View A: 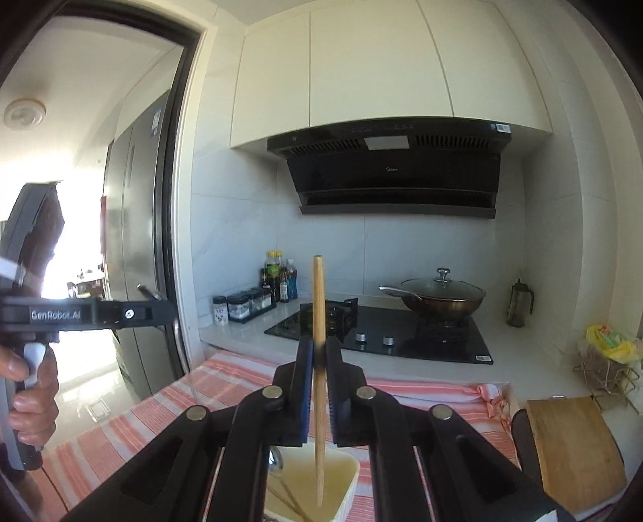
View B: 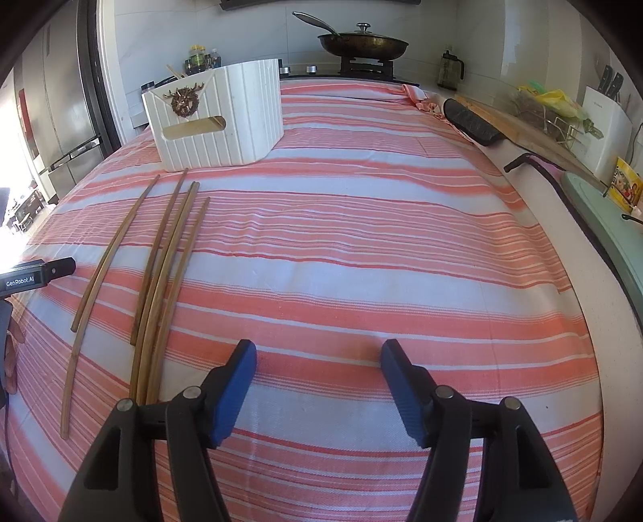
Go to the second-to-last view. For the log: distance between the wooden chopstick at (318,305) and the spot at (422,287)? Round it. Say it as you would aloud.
Sixty-nine centimetres.
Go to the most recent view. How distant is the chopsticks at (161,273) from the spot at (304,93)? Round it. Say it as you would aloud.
Fifty-nine centimetres.
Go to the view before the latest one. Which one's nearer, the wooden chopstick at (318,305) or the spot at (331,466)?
The wooden chopstick at (318,305).
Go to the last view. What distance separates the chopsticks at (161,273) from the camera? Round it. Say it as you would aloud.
Fifteen centimetres.
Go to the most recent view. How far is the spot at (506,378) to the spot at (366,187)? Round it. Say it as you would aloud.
Nineteen centimetres.
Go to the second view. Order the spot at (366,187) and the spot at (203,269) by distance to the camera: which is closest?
The spot at (203,269).
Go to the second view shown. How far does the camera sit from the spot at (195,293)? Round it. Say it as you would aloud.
Fifteen centimetres.
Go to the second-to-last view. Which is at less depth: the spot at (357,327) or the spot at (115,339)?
The spot at (357,327).
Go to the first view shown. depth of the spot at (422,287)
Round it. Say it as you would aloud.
Seventy-four centimetres.
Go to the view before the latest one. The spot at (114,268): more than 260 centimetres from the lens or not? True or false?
False.
